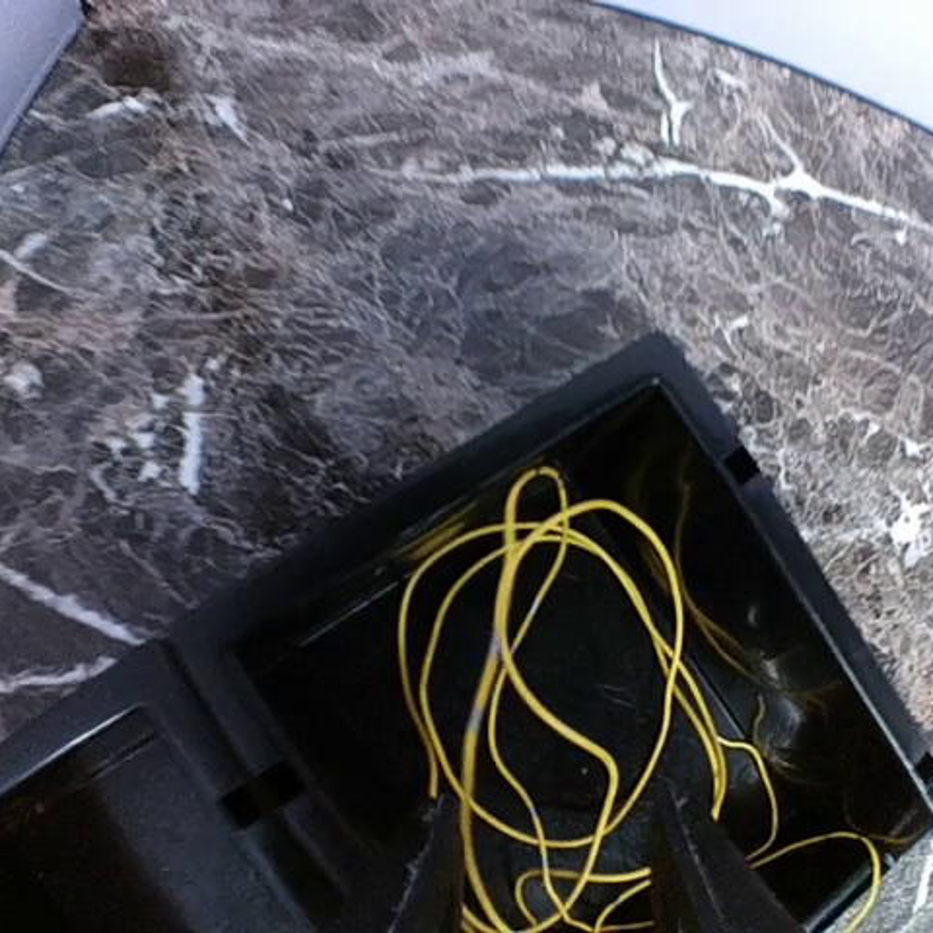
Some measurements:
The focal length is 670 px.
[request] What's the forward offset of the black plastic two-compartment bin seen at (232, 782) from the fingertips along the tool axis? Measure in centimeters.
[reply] 0.8 centimeters along the approach axis.
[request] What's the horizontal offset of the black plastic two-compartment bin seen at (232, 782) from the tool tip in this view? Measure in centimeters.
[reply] It's 5.8 centimeters to the left.
